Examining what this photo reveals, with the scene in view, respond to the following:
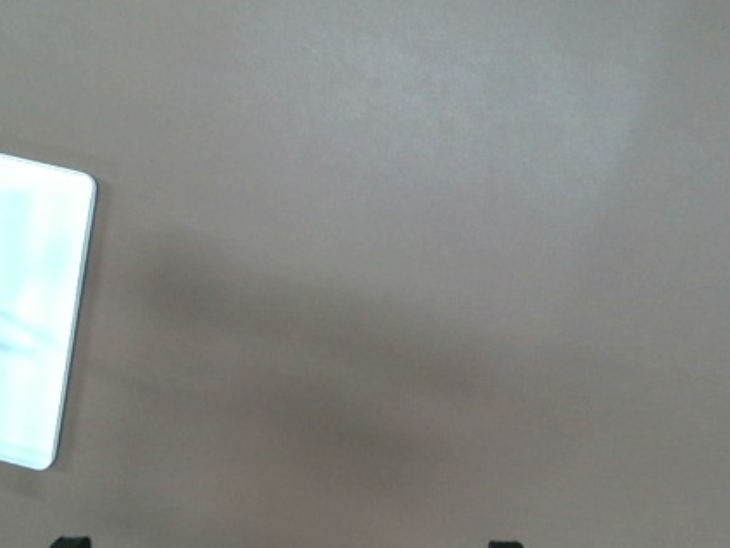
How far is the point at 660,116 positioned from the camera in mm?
471

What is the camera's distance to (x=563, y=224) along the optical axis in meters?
0.483

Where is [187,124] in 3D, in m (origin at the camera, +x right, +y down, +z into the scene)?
(-0.129, -0.108, 0.482)

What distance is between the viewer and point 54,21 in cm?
47.5

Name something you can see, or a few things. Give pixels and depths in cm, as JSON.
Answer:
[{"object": "rack", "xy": [38, 312], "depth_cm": 50.3}]

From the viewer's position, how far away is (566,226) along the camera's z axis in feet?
1.586

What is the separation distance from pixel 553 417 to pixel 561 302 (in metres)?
0.088

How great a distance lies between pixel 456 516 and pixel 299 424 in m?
0.142

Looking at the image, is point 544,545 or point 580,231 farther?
point 544,545

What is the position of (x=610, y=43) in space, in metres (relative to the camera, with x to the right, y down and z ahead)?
(0.165, -0.156, 0.466)

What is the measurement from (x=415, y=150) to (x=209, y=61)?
0.159m

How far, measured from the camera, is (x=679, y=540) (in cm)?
51.3

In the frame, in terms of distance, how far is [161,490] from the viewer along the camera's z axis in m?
0.523

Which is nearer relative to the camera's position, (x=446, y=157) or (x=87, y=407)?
(x=446, y=157)

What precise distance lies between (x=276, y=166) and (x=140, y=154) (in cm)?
10.1

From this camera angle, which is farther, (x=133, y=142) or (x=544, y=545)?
(x=544, y=545)

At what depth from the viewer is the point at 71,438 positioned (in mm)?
520

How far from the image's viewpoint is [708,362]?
49.3cm
